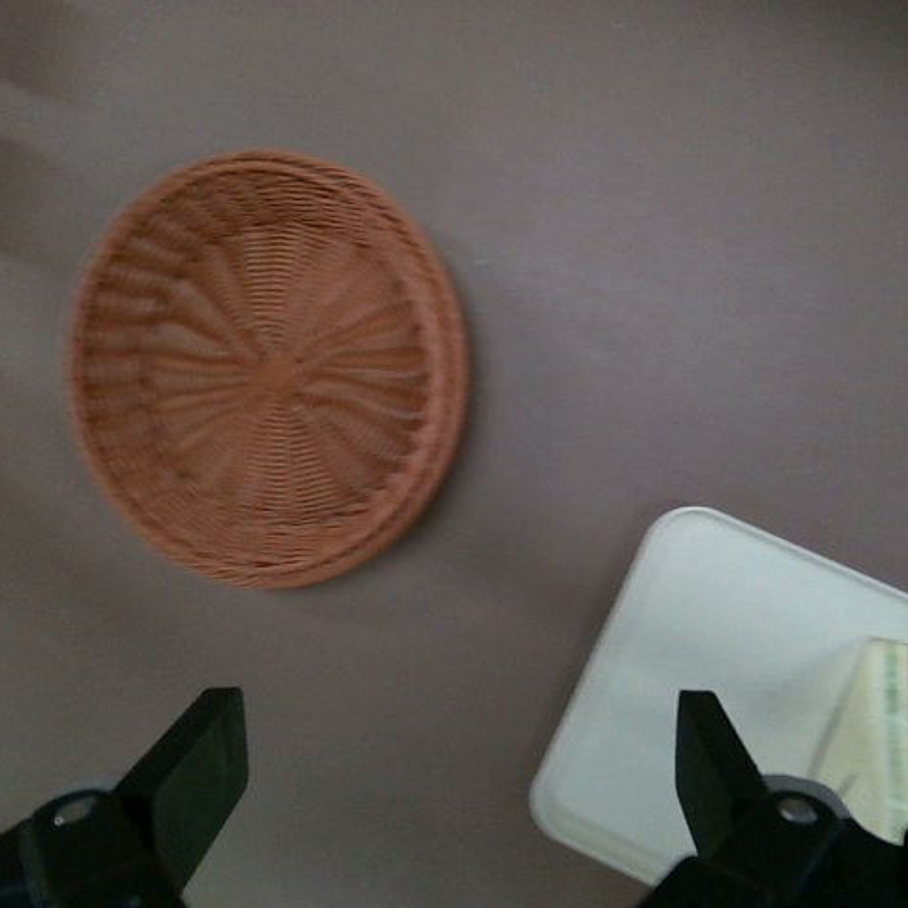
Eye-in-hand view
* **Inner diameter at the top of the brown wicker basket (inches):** 11
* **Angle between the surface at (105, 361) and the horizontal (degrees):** 50
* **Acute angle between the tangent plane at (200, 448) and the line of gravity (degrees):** 88
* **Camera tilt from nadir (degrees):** 14
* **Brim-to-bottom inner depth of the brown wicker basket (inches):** 2
